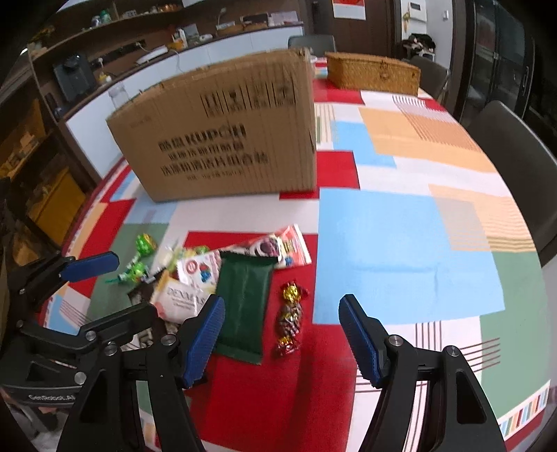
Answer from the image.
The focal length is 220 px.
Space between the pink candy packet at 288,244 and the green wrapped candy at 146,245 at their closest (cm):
10.1
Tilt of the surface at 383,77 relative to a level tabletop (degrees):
88
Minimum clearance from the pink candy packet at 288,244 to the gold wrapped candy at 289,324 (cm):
2.0
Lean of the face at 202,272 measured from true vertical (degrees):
76
